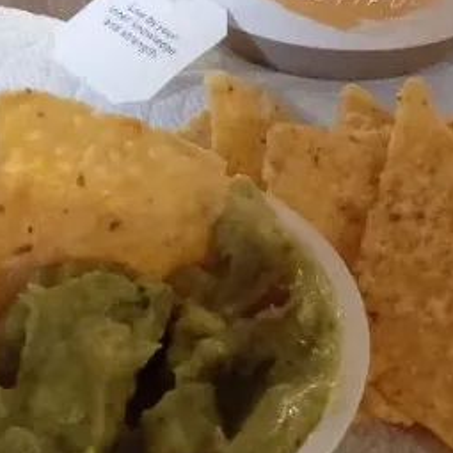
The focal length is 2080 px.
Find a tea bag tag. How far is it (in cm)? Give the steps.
Position in the image: (139, 34)
Edges: (63, 66), (215, 2)
Span in pixels = √((215 − 63)² + (66 − 2)²) = 165 px
Physical span ≈ 3.9 cm
Distance = focal length × physical span ÷ span in pixels = 2080 × 3.9 ÷ 165 = 49.2 cm
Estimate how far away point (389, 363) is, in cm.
40.5
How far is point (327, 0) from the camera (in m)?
0.466
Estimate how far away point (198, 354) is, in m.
0.371
